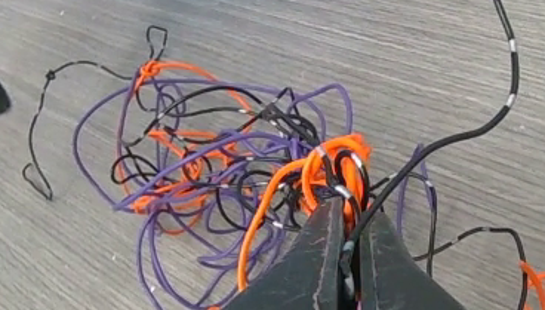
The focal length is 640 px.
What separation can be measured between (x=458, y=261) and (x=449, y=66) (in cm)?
9.3

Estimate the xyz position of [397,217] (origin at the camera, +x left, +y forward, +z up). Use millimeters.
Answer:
(-54, 271, -27)

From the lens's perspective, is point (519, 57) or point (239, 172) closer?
point (519, 57)

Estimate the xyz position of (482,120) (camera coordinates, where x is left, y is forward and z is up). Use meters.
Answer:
(-0.091, 0.269, 0.015)

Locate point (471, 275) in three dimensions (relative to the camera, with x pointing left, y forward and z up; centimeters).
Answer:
(-7.8, 24.4, -4.7)

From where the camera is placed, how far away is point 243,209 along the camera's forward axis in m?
0.31

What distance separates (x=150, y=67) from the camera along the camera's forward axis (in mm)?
387

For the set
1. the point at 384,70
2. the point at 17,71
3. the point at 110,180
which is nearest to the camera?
the point at 384,70

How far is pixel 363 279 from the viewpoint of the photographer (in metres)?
0.10

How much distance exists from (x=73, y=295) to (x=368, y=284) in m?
0.29

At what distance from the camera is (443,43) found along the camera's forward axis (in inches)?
11.67

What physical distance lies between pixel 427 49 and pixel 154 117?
162 mm

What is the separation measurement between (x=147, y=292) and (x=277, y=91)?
0.12 meters

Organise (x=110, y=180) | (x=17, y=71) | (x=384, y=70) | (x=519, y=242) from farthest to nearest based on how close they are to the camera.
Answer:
(x=17, y=71) > (x=110, y=180) > (x=384, y=70) > (x=519, y=242)

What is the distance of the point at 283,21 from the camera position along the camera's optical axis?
14.10 inches

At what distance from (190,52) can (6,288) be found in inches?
6.57

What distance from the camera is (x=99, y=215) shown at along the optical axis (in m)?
0.37

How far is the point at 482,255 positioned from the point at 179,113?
190 millimetres

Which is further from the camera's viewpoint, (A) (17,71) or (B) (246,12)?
(A) (17,71)

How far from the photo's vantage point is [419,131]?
28.3 centimetres

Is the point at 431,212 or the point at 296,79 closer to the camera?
the point at 431,212

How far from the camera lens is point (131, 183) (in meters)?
0.36

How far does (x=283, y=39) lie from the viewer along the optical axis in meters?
0.35
